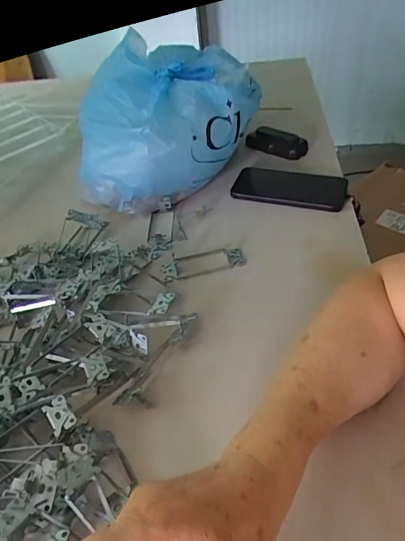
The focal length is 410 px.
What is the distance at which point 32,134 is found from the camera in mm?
768

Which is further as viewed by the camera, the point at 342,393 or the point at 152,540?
the point at 342,393

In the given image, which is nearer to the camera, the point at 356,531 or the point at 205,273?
the point at 356,531

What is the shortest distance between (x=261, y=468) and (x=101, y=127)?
19.98 inches

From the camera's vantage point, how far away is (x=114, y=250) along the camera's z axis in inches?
20.84

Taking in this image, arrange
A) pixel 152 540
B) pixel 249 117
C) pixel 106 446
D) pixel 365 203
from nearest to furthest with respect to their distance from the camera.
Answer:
pixel 152 540 < pixel 106 446 < pixel 249 117 < pixel 365 203

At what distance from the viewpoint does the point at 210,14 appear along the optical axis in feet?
6.089

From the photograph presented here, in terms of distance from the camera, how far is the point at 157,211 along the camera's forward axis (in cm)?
63.2

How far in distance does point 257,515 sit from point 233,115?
19.28 inches

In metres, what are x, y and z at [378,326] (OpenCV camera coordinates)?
(0.148, 0.047, 0.349)

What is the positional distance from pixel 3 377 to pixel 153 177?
328 millimetres

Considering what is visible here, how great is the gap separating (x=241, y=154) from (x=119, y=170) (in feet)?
0.902

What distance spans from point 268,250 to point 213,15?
1721 mm

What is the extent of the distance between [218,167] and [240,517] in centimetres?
47.6

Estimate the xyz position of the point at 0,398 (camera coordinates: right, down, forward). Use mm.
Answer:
(-182, 115, 373)

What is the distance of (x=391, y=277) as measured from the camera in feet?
1.213

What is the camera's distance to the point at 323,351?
333mm

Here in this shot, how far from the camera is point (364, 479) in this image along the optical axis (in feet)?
1.083

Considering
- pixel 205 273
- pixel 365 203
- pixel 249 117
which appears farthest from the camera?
pixel 365 203

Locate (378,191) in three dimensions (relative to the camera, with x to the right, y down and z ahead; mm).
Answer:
(496, -223, 1166)

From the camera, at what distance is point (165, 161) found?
22.46 inches

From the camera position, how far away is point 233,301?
49.1 cm

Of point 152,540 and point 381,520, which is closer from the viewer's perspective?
point 152,540
